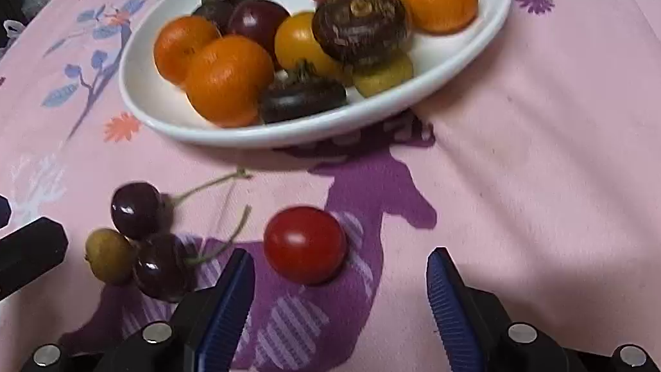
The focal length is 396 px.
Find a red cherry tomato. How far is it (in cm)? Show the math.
Pixel: (304, 243)
Edges: (262, 245), (350, 245)
Apparent size = 350 - 262 = 88 px
Physical size ≈ 3.3 cm
Depth = focal length * physical size / apparent size = 396 * 3.3 / 88 = 14.8 cm
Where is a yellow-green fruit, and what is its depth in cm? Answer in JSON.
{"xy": [108, 255], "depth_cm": 15.5}
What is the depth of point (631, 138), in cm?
14.6
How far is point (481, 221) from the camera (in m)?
0.146
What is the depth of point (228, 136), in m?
0.157
